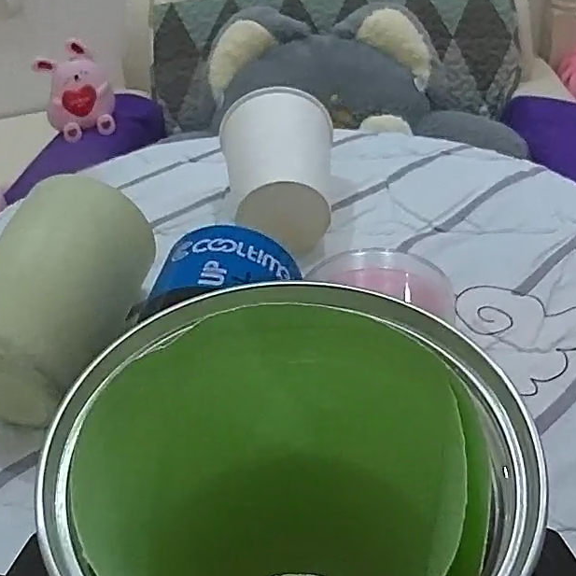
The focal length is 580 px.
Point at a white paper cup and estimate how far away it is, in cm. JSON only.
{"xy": [274, 133], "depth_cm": 31.1}
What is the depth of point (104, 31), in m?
1.11
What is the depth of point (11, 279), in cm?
22.1
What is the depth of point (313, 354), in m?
0.09
